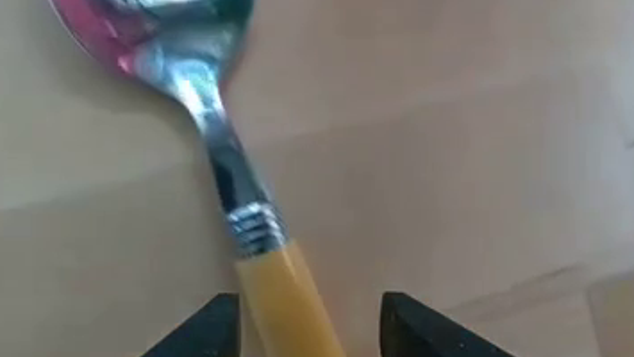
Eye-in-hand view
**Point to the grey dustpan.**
I'd need a view that shows the grey dustpan, and this one doesn't.

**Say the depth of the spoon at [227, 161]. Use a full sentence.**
The spoon at [227, 161] sits 117 mm from the camera.

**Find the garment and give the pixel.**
I can't find the garment in this picture.

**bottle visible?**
no

